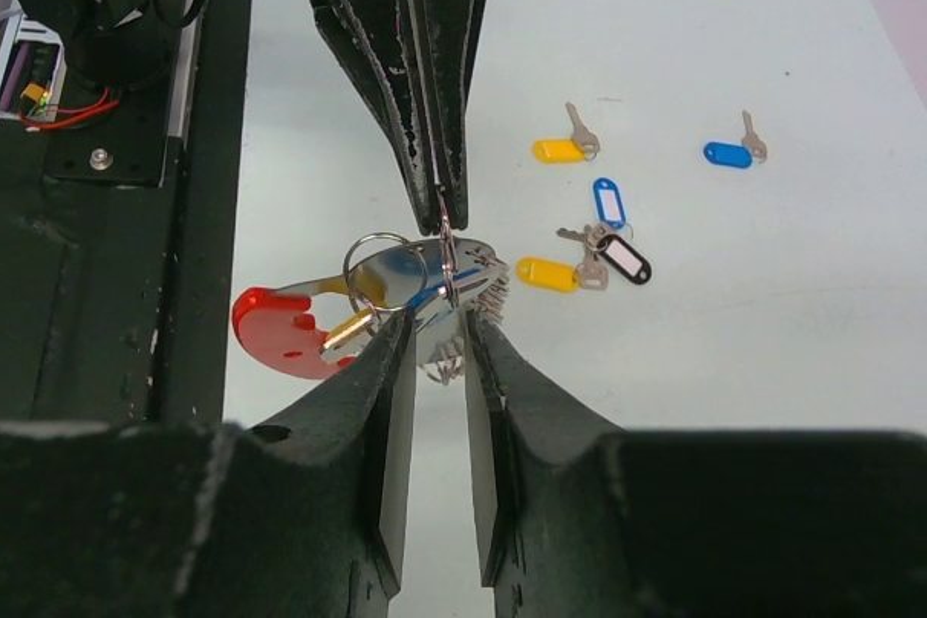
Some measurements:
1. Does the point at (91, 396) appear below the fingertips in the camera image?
Yes.
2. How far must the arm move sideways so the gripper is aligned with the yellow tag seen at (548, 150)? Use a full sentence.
The side-to-side move that centers the gripper on the yellow tag seen at (548, 150) is 86 millimetres to the right.
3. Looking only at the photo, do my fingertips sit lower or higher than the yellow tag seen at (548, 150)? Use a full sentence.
The fingertips are lower in the photo.
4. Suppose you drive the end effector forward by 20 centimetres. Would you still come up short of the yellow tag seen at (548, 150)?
yes
